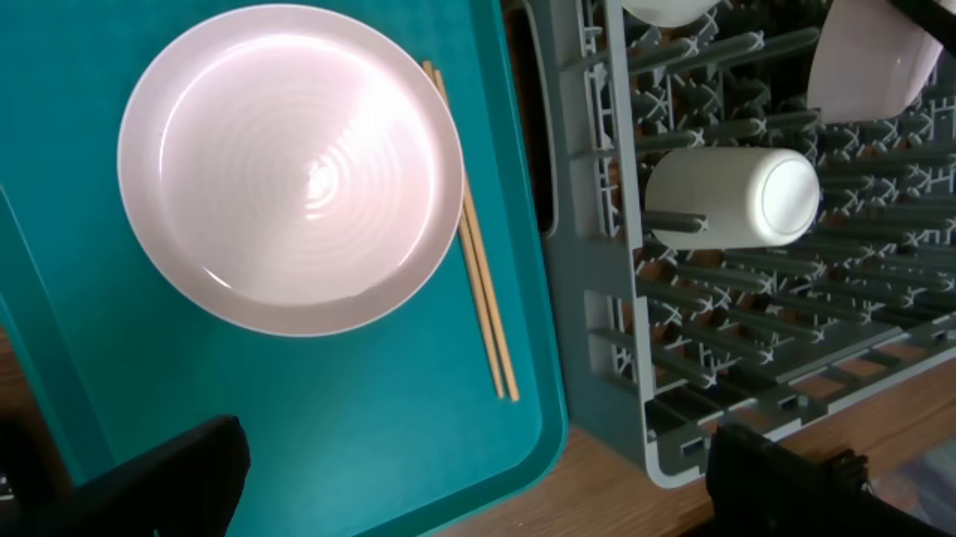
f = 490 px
Operator: When the white plate seen at 290,157 is dragged toward the photo's centre, which side of it trails, right or left?
A: right
B: left
Robot: B
Operator: Counting pixel columns from the left edge, does the white plate seen at 290,157 come after the middle column?
A: no
B: yes
Robot: A
